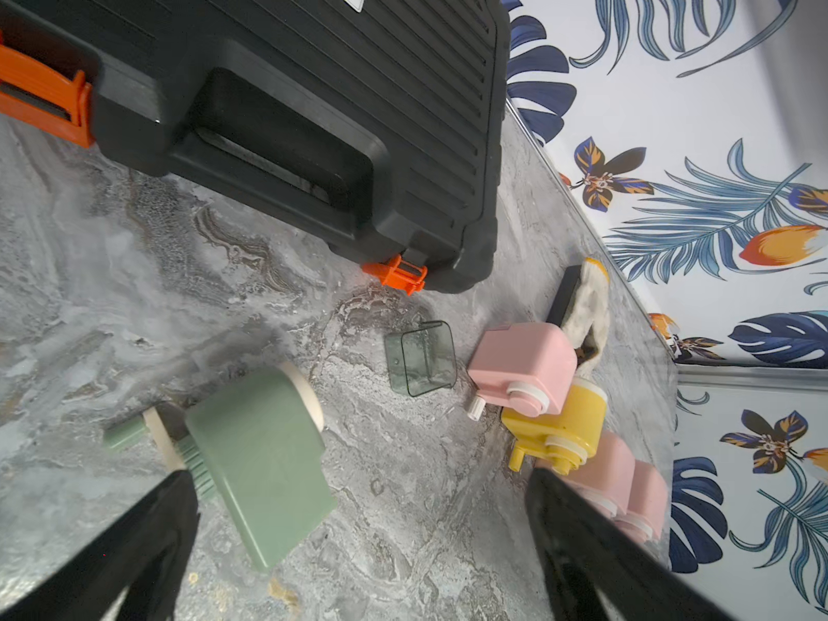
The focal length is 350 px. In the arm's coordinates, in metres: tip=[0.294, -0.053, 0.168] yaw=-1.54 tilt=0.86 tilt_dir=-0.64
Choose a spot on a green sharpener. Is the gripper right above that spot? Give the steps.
Green sharpener: pixel (261, 462)
Spot straight below the gripper: (244, 428)
Error right in the image ≈ 0.010 m
Error up in the image ≈ -0.016 m
Image right, in the arm's axes = (cos(yaw), sin(yaw)) = (cos(-1.54), sin(-1.54)) = (0.031, -1.000)
Image up, in the arm's axes = (-sin(yaw), cos(yaw)) = (1.000, 0.031)
Move = error right · image right + error up · image up = 0.010 · (0.031, -1.000) + (-0.016) · (1.000, 0.031) = (-0.016, -0.010) m
Target = tip + move = (0.294, -0.053) + (-0.016, -0.010) = (0.278, -0.063) m
Distance to move = √((-0.016)² + (-0.010)²) = 0.019 m
Lined up (within 0.02 m)? 0.019 < 0.02, so yes
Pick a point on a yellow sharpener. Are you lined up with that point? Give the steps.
Yellow sharpener: pixel (573, 425)
Spot straight below the gripper: (244, 428)
Error right in the image ≈ 0.295 m
Error up in the image ≈ -0.026 m
Image right, in the arm's axes = (cos(yaw), sin(yaw)) = (cos(-1.54), sin(-1.54)) = (0.031, -1.000)
Image up, in the arm's axes = (-sin(yaw), cos(yaw)) = (1.000, 0.031)
Move = error right · image right + error up · image up = 0.295 · (0.031, -1.000) + (-0.026) · (1.000, 0.031) = (-0.017, -0.296) m
Target = tip + move = (0.294, -0.053) + (-0.017, -0.296) = (0.277, -0.349) m
Distance to move = √((-0.017)² + (-0.296)²) = 0.296 m
Lined up (within 0.02 m)? 0.296 ≥ 0.02, so no
